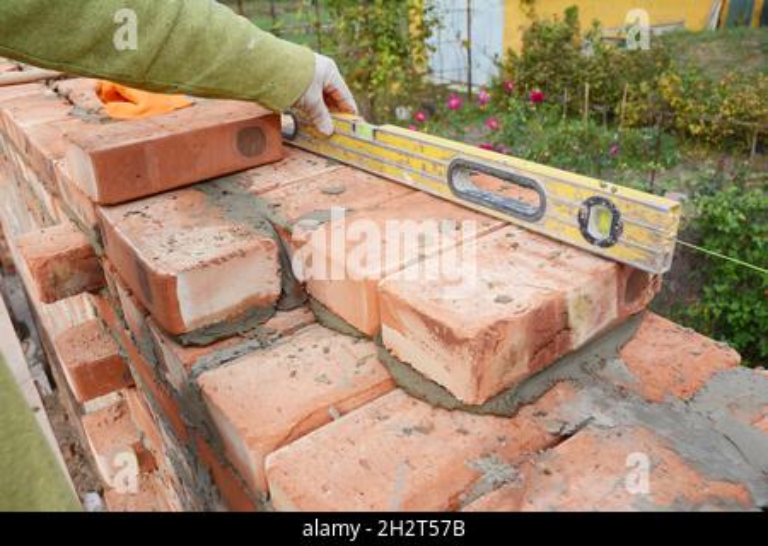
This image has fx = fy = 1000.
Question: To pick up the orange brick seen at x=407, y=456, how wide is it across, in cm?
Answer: 10 cm

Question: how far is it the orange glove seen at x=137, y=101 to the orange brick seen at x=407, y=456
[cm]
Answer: 67 cm

